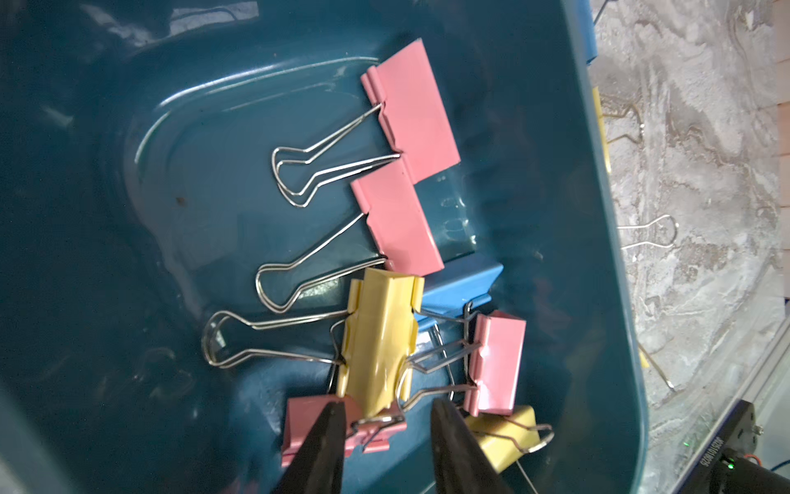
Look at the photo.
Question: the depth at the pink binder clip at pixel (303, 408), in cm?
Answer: 11.6 cm.

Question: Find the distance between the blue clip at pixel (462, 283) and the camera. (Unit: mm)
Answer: 136 mm.

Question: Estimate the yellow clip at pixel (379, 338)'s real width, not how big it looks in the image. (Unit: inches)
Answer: 1.2 in.

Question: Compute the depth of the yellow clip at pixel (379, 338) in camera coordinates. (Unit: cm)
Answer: 10.8 cm.

